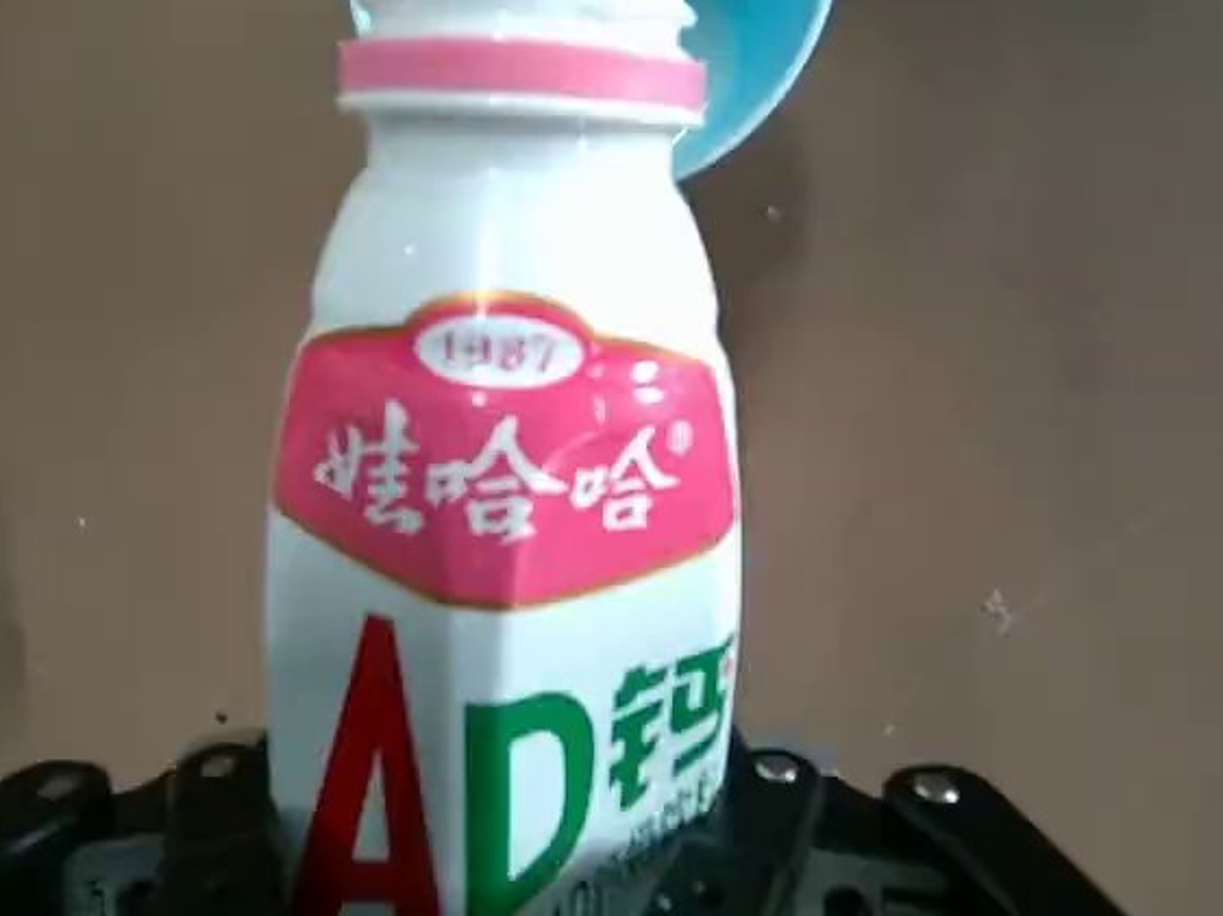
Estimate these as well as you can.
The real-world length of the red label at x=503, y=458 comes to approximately 5 cm.
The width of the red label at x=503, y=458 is 3 cm.
